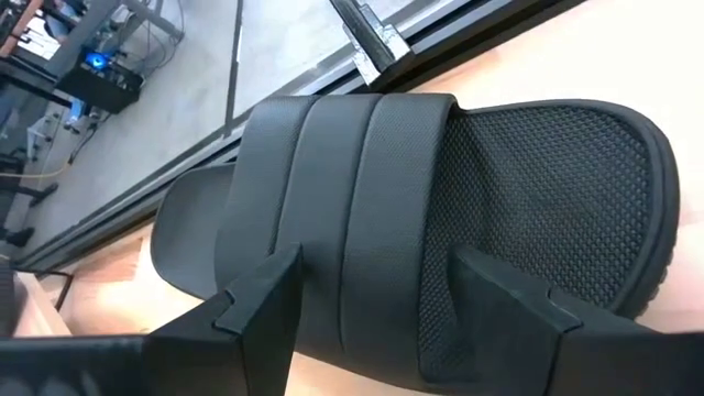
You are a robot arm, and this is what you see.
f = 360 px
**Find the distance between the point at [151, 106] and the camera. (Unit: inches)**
115.4 inches

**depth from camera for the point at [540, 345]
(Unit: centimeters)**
6.4 centimeters

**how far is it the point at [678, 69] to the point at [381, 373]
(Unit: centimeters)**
13.4 centimeters

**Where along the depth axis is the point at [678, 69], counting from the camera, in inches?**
4.5 inches

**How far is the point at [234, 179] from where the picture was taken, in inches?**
5.1 inches

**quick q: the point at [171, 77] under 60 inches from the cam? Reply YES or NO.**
NO

